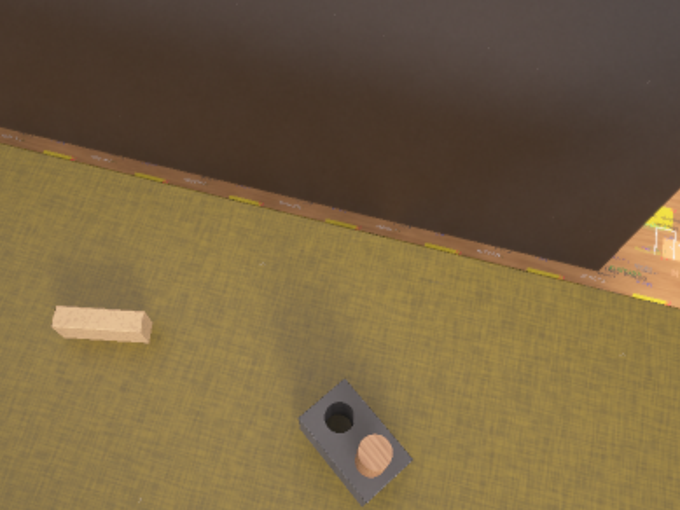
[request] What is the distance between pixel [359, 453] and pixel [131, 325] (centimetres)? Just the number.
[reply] 20.9
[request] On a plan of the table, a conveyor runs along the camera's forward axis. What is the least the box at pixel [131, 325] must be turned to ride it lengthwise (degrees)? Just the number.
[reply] 90
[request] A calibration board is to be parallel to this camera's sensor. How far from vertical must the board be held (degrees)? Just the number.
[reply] 68
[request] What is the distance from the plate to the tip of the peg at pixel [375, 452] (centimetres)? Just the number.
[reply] 4.8
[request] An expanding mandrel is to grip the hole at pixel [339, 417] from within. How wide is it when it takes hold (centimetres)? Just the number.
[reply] 2.2
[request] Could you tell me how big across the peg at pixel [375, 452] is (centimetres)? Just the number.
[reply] 2.2
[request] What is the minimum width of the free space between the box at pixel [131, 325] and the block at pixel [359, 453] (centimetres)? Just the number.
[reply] 14.0
